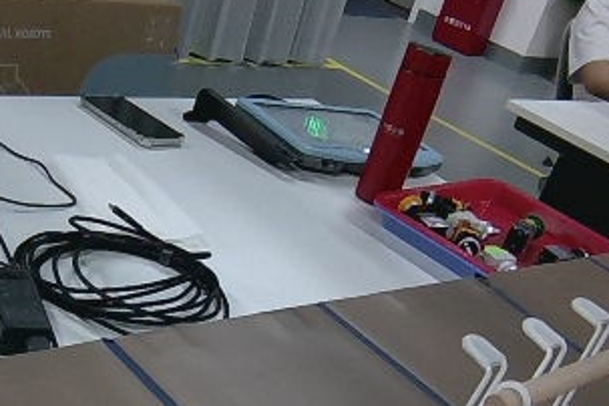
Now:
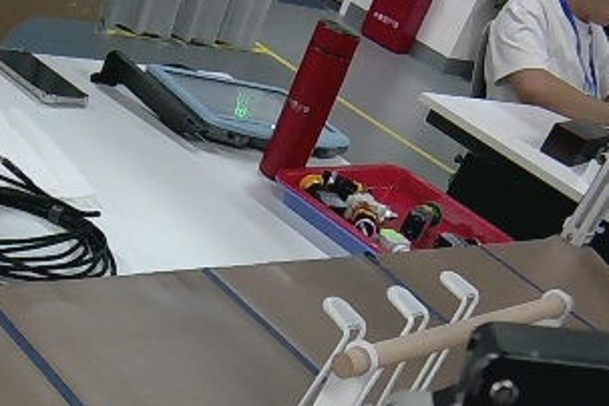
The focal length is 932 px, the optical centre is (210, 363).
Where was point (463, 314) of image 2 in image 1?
[597, 341]
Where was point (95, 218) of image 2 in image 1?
[206, 258]
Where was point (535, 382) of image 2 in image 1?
moved
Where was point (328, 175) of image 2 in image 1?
[426, 196]
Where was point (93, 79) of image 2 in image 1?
[186, 118]
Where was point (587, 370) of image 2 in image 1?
moved
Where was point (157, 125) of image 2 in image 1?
[252, 158]
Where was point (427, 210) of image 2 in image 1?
[529, 223]
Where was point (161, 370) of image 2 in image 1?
out of view
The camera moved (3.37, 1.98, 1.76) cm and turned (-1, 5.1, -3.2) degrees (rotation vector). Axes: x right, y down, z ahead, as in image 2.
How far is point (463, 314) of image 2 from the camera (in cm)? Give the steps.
Same point in image 1: (597, 341)
Lens distortion: small
Corrected for the turn = (597, 341) rotated by (1, -5.1, 3.2) degrees = (504, 344)
Parallax in x = 504 - 463 = 41 px
Pixels from centre = 504 - 210 = 294 px
Depth = (focal length * move right - pixels from centre * move ahead) / parallax = (932 * 3.37 - 294 * 1.76) / 41 = (3140.84 - 517.44) / 41 = 2623.4 / 41 = 64.0 cm
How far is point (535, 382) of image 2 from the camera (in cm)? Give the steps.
Same point in image 1: it moved, so can't triangulate
Depth: about 17.3 cm
